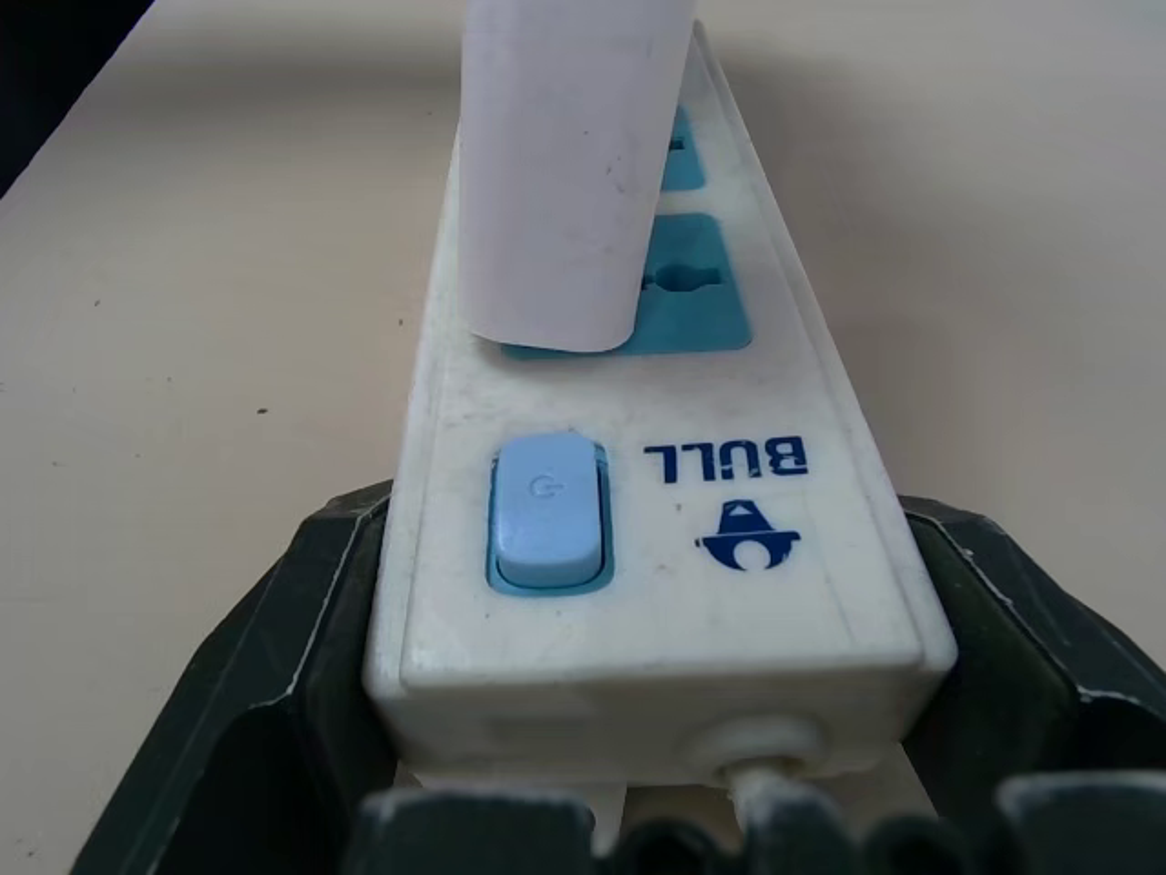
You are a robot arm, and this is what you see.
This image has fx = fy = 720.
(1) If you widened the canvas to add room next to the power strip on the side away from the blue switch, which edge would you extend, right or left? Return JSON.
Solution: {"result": "right"}
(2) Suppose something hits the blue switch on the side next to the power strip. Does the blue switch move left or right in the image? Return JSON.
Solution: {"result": "left"}
